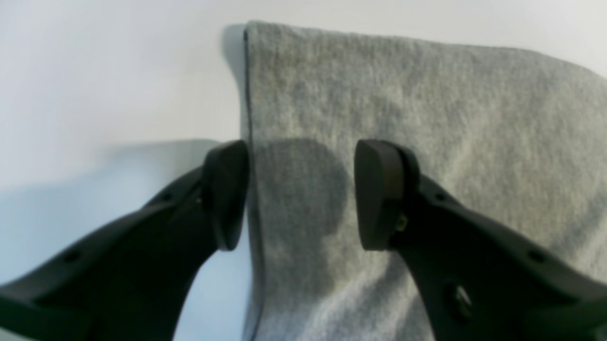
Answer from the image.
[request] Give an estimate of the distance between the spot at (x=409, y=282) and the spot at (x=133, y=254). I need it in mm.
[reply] 118 millimetres
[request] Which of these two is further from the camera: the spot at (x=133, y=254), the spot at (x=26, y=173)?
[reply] The spot at (x=26, y=173)
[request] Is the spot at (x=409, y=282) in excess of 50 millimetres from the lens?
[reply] Yes
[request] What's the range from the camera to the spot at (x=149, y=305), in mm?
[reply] 65 millimetres
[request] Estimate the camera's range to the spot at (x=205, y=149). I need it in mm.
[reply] 127 millimetres
